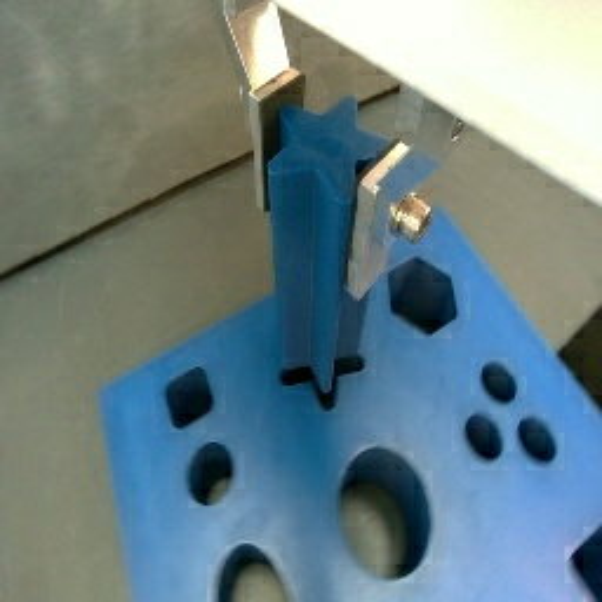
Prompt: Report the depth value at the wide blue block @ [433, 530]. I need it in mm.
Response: 166 millimeters

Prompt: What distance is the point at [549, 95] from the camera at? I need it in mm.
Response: 61 millimeters

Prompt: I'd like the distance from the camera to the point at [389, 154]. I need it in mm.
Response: 109 millimeters

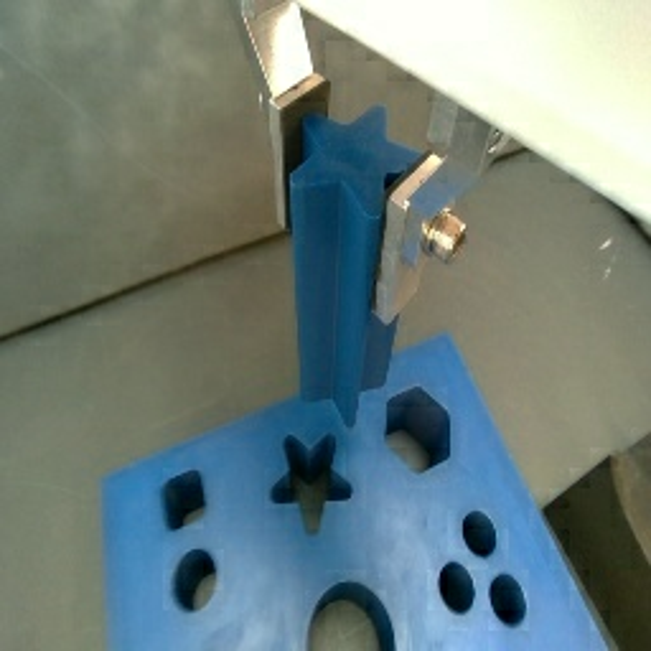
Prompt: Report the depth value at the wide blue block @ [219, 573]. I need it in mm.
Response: 207 millimeters

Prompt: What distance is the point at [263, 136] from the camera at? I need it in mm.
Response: 358 millimeters

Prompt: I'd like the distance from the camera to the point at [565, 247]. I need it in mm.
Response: 388 millimeters

